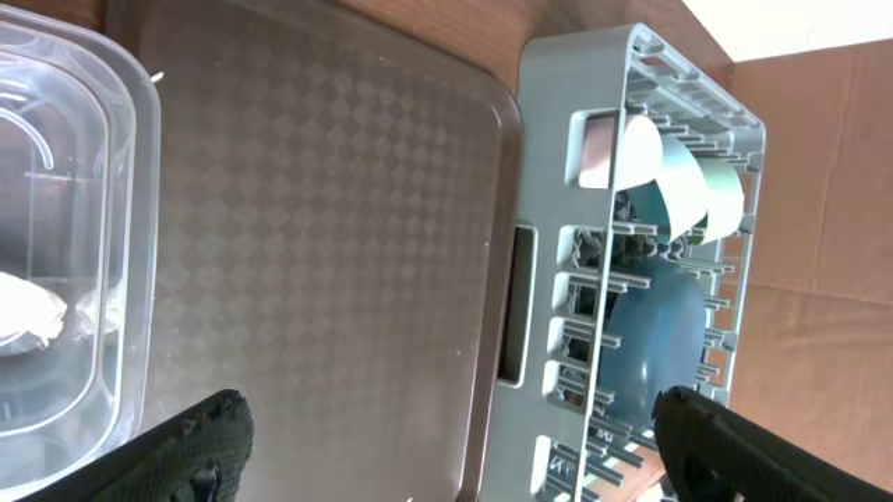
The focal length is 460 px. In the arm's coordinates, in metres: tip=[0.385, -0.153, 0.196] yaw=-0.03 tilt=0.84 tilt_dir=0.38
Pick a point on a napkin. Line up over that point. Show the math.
Napkin: pixel (25, 310)
Spot straight below the gripper: (168, 272)
Offset right in the image ≈ -0.057 m
Offset up in the image ≈ -0.006 m
Image right, in the arm's axes = (cos(yaw), sin(yaw)) = (cos(-0.03), sin(-0.03)) = (1.000, -0.030)
Image up, in the arm's axes = (-sin(yaw), cos(yaw)) = (0.030, 1.000)
Move = offset right × image right + offset up × image up = -0.057 × (1.000, -0.030) + (-0.006) × (0.030, 1.000) = (-0.057, -0.004) m
New position = tip + move = (0.385, -0.153) + (-0.057, -0.004) = (0.328, -0.157) m
Length of the move = √((-0.057)² + (-0.004)²) = 0.057 m
Lined up before the move (within 0.02 m)? 0.057 ≥ 0.02, so no
